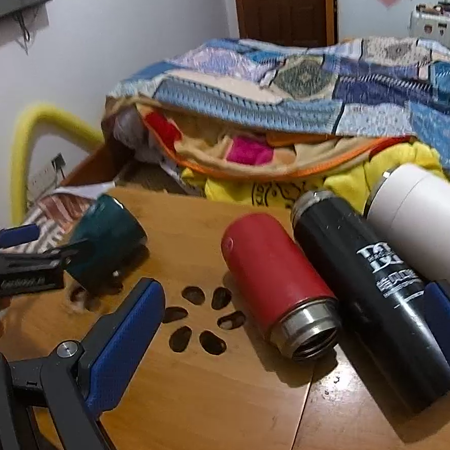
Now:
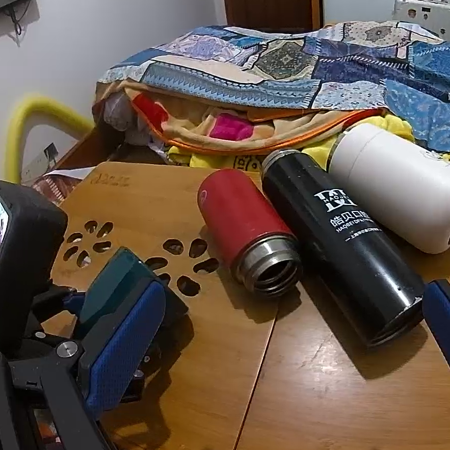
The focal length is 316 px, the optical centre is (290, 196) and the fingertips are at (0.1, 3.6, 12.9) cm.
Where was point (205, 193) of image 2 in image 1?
[232, 242]
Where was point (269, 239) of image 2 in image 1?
[310, 304]
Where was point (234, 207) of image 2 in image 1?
[269, 264]
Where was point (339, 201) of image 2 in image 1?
[385, 258]
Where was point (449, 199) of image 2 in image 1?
out of view
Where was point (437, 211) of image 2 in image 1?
out of view
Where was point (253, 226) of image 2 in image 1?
[292, 288]
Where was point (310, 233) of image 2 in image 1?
[351, 291]
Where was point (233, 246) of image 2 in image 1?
[270, 311]
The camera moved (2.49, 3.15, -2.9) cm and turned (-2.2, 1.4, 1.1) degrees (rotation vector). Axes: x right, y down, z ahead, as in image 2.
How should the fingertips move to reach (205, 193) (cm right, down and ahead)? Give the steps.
Same point in image 1: (232, 242)
Lens distortion: small
Without the rotation = (232, 242) rotated by (2.2, -1.4, -1.1) degrees = (225, 231)
Shift in y = 231 - 193 = 38 px
Pixels from centre = 231 - 196 = 35 px
Depth = (focal length * move down - pixels from centre * move ahead) / shift = (316 * 3.15 - 35 * (-2.9)) / 38 = (995.4 - (-101.5)) / 38 = 1096.9 / 38 = 28.9 cm
Right of the camera ≈ -8.0 cm
Down from the camera ≈ -0.2 cm
Offset = (right, down, depth) - fingertips = (-8.0, -0.2, 28.9) - (0.1, 3.6, 12.9) = (-8.1, -3.8, 16.0) cm
Would closing now pinch that exact spot? no
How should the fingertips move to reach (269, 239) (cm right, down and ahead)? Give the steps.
Same point in image 1: (310, 304)
Lens distortion: too large to triangulate
Estimated depth ≈ 22.9 cm
Right of the camera = (x - centre x) * depth / focal length = (269 - 290) * 22.9 / 316 = -1.5 cm
Down from the camera = (y - centre y) * depth / focal length = (239 - 196) * 22.9 / 316 = 3.1 cm
Offset = (right, down, depth) - fingertips = (-1.5, 3.1, 22.9) - (0.1, 3.6, 12.9) = (-1.6, -0.5, 10.0) cm
Would closing now pinch that exact spot? no
